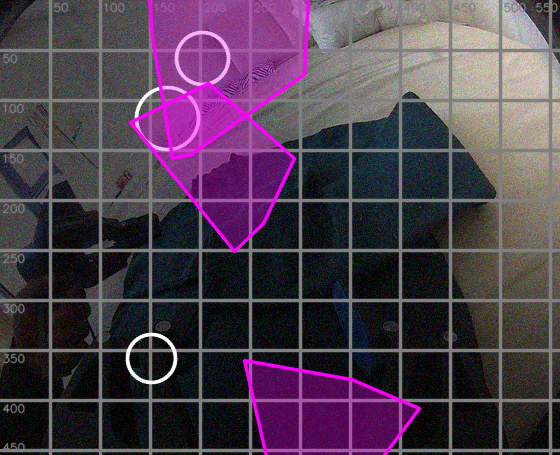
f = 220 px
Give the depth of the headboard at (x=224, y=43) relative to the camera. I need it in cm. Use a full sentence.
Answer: The headboard at (x=224, y=43) lies at roughly 118.5 centimeters from the camera.
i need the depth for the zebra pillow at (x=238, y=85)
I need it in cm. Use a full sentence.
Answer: From the lens, the zebra pillow at (x=238, y=85) is about 123.9 centimeters away.
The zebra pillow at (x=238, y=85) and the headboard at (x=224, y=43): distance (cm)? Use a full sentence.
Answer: The vector from the zebra pillow at (x=238, y=85) to the headboard at (x=224, y=43) has a length of 46.0 centimeters.
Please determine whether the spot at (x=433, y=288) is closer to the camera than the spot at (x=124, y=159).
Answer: Yes
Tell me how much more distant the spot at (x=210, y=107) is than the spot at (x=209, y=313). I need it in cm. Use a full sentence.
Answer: Along the optical axis, the spot at (x=210, y=107) is offset behind the spot at (x=209, y=313) by 125.1 centimeters.
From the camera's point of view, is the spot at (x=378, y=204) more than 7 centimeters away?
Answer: Yes
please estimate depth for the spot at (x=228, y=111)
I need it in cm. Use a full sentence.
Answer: The range from the camera to the spot at (x=228, y=111) is 93.3 centimeters.
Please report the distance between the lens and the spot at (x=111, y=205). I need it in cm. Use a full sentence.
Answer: In camera coordinates, the spot at (x=111, y=205) has a depth of 194.7 centimeters.
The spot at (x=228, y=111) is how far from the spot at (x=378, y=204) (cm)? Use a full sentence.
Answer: The Euclidean distance from the spot at (x=378, y=204) to the spot at (x=228, y=111) measures 100.1 centimeters.
